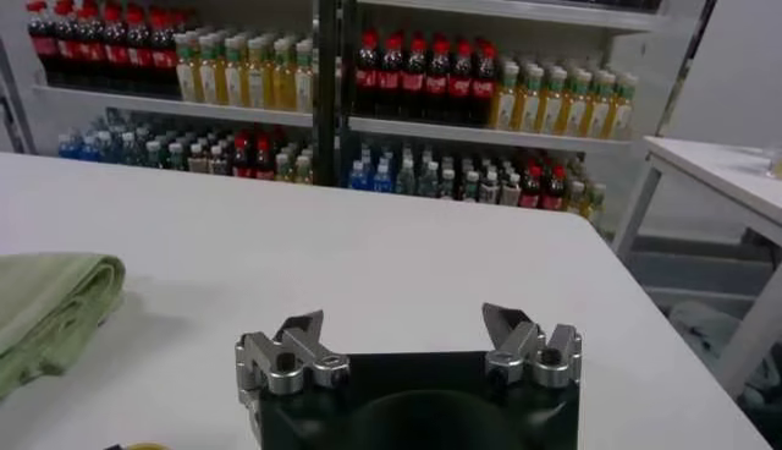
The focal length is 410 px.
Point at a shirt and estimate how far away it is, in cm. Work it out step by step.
Location: (49, 300)
Edges: (62, 252), (62, 373)
Span in pixels = 373 - 252 = 121 px
True span ≈ 9.3 cm
Distance from the camera = focal length * true span / span in pixels = 410 * 9.3 / 121 = 31.5 cm
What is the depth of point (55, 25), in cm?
119.4
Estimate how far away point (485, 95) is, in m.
1.237
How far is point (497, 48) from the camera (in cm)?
145.9
